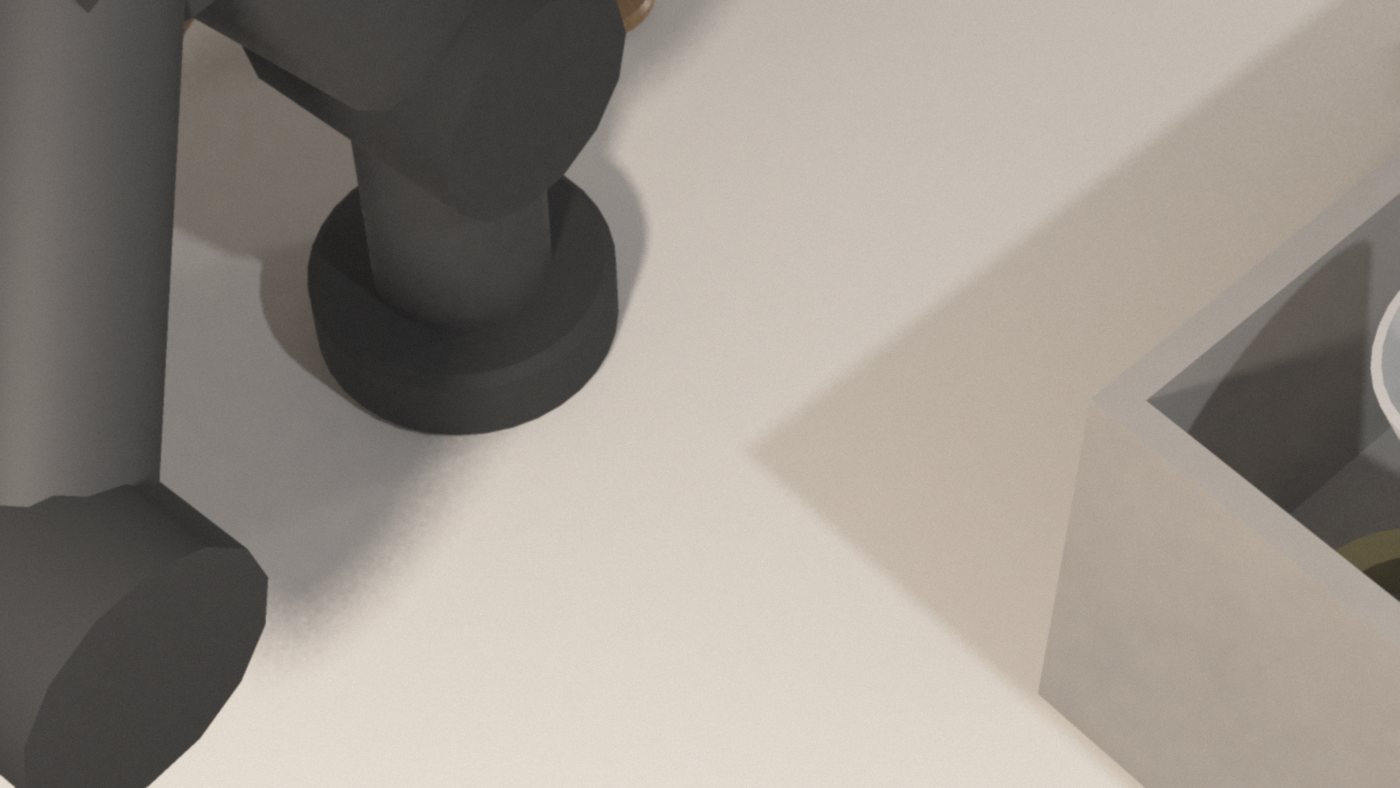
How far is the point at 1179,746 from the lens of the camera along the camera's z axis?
89.5 cm

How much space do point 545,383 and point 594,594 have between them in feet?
0.263

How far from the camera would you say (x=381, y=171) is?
939 mm

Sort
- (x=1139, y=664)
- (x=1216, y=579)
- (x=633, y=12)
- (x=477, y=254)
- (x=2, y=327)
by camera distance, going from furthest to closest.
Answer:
(x=633, y=12), (x=477, y=254), (x=1139, y=664), (x=1216, y=579), (x=2, y=327)

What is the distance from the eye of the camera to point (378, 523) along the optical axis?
99.4cm

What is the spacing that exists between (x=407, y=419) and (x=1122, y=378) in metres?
0.297

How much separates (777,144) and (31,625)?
0.470m

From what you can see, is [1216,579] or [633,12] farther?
[633,12]

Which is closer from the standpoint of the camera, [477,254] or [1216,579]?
[1216,579]

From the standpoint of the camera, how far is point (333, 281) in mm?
1014

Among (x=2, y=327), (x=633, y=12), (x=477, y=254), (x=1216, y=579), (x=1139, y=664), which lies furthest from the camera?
(x=633, y=12)

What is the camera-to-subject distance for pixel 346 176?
1089 millimetres

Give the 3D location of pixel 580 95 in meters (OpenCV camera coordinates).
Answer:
(-0.039, -0.098, 0.926)

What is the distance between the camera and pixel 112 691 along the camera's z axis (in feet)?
2.359

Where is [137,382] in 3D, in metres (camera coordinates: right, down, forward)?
(-0.146, -0.003, 0.728)

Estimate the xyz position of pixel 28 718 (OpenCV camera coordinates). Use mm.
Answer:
(-167, 81, 698)

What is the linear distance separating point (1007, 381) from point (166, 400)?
30.7 cm

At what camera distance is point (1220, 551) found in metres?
0.807

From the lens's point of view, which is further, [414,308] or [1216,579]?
[414,308]

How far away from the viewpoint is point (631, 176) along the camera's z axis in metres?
1.088

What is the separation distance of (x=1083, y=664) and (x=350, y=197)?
12.77 inches

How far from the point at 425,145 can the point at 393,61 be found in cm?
3.8

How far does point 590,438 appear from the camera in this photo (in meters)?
1.015
